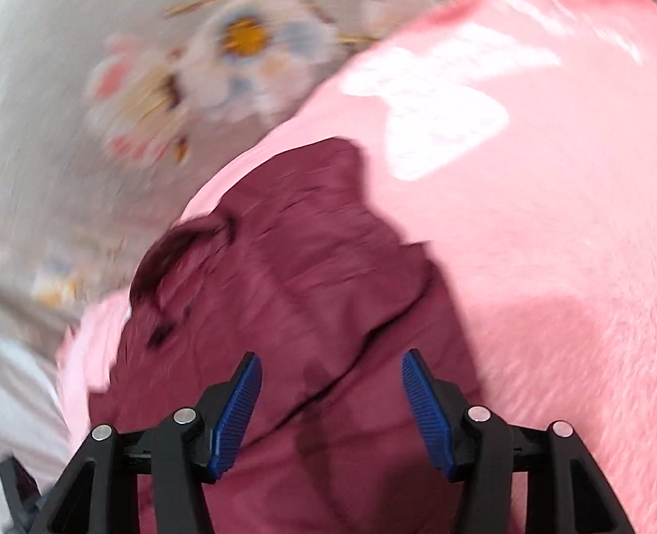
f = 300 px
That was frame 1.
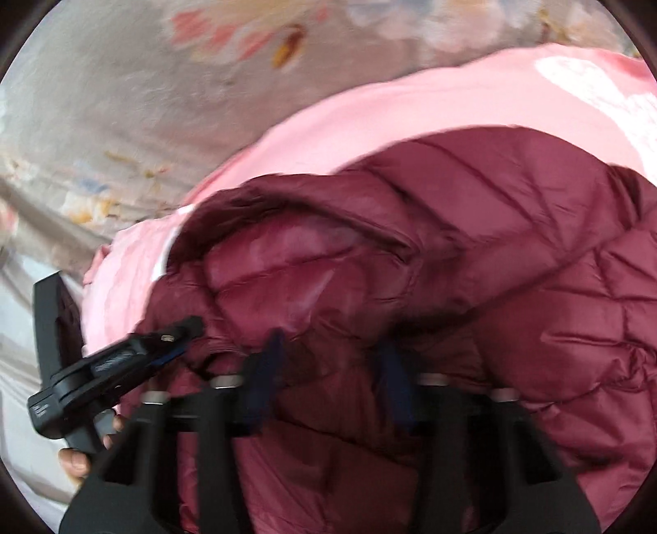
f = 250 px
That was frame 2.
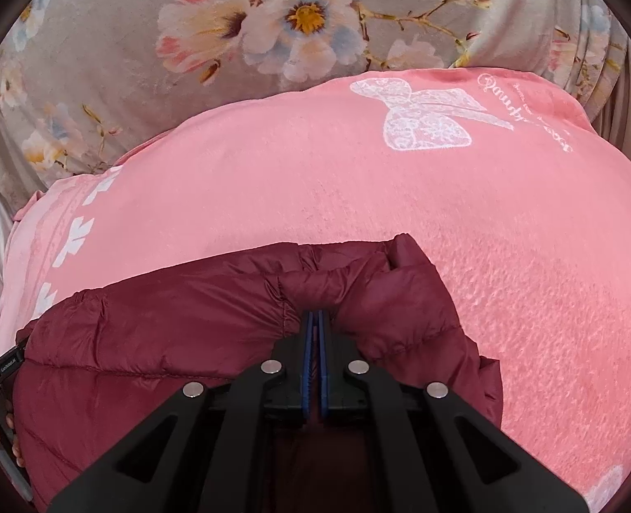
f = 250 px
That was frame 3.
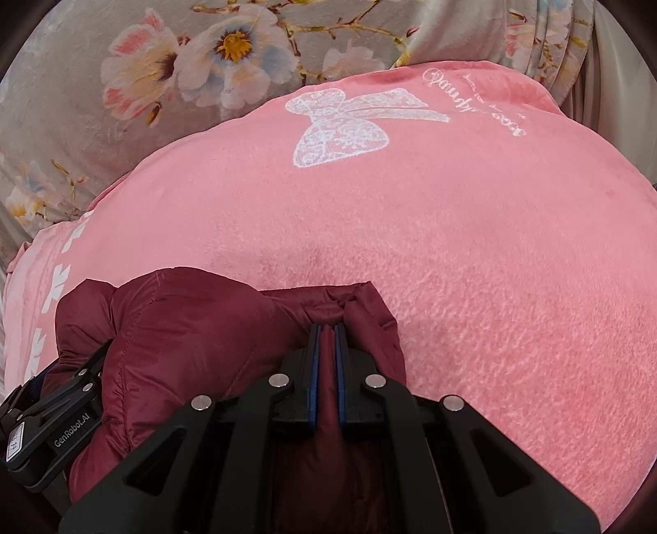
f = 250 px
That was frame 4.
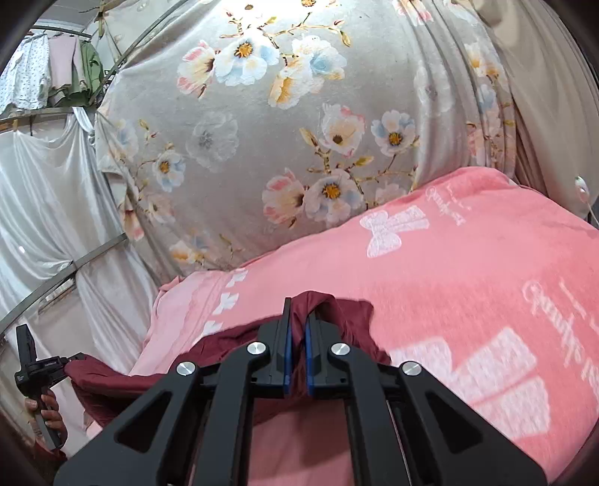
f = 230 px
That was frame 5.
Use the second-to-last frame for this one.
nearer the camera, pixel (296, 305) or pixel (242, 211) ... pixel (296, 305)
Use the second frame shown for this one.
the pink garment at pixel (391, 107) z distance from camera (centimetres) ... 18.4
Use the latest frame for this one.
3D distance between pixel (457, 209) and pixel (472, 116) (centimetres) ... 37.3
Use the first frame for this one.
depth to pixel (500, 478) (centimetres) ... 4.6
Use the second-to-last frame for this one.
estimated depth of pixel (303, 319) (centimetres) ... 12.4
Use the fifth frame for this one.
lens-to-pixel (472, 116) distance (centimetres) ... 55.9
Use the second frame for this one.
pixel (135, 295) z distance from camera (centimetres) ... 33.9
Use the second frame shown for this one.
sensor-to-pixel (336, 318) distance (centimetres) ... 12.4
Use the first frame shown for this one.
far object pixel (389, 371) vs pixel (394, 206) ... pixel (394, 206)
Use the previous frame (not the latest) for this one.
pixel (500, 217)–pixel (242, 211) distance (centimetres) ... 21.9
